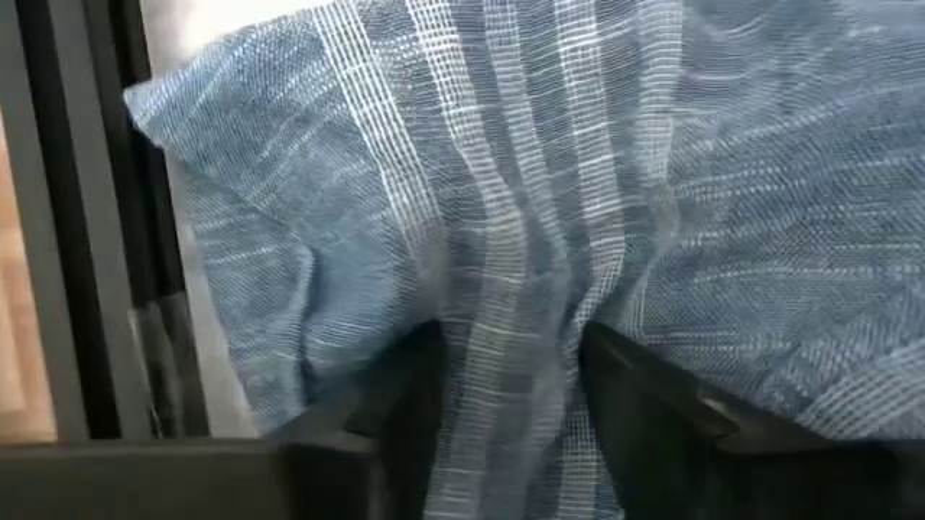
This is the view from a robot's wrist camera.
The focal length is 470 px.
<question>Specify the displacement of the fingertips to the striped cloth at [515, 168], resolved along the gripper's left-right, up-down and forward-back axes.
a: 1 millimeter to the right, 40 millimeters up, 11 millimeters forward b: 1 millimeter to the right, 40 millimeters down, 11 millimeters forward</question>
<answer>a</answer>
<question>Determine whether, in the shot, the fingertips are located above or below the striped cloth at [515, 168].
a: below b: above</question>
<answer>a</answer>
